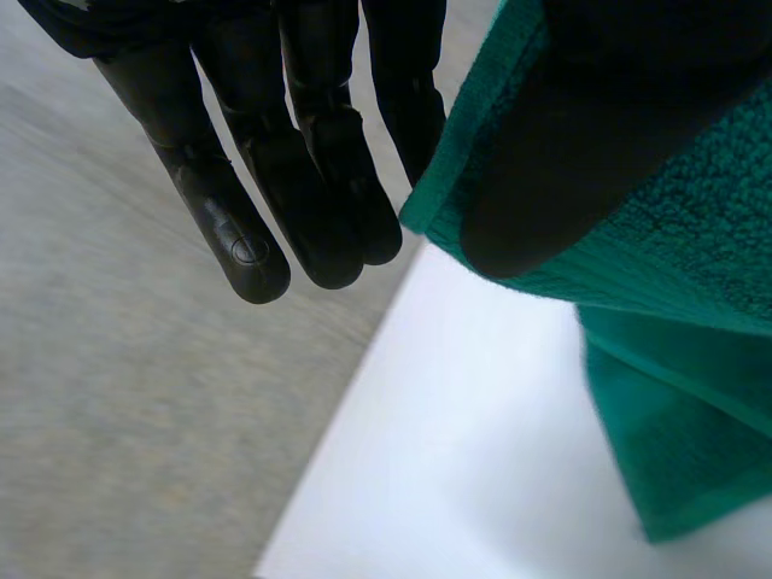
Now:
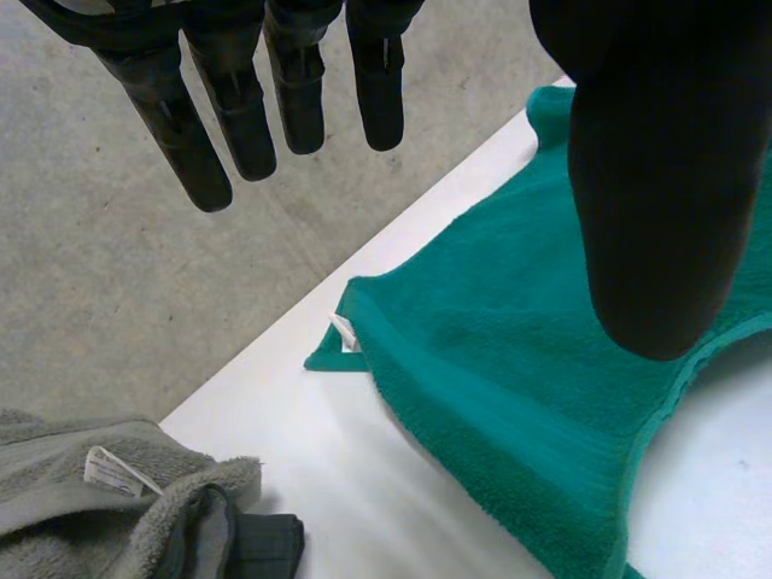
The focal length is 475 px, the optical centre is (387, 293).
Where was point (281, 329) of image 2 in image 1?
[349, 414]
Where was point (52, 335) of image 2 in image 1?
[146, 501]
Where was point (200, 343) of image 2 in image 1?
[279, 453]
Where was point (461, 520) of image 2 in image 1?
out of view
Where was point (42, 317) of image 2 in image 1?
[132, 488]
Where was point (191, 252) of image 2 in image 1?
[239, 374]
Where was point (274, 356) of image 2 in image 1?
[352, 446]
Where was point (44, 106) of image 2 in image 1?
[65, 299]
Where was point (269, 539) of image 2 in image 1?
out of view
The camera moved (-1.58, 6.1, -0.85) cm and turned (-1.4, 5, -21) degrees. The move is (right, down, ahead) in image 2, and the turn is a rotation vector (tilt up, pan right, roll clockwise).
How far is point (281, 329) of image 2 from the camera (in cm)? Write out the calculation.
In image 1: (349, 414)
Lens distortion: small
Without the rotation = (349, 414) rotated by (1.4, -5, 21) degrees = (269, 374)
Parallax in y = 374 - 329 = 45 px
Pixels from centre = 374 - 293 = 81 px
Depth = (focal length * move down - pixels from centre * move ahead) / parallax = (475 * 6.1 - 81 * (-0.85)) / 45 = (2897.5 - (-68.85)) / 45 = 2966.35 / 45 = 65.9 cm
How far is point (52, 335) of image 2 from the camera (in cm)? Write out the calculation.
In image 1: (146, 501)
Lens distortion: small
Without the rotation = (146, 501) rotated by (1.4, -5, 21) degrees = (34, 387)
Parallax in y = 387 - 335 = 52 px
Pixels from centre = 387 - 293 = 94 px
Depth = (focal length * move down - pixels from centre * move ahead) / parallax = (475 * 6.1 - 94 * (-0.85)) / 52 = (2897.5 - (-79.9)) / 52 = 2977.4 / 52 = 57.3 cm
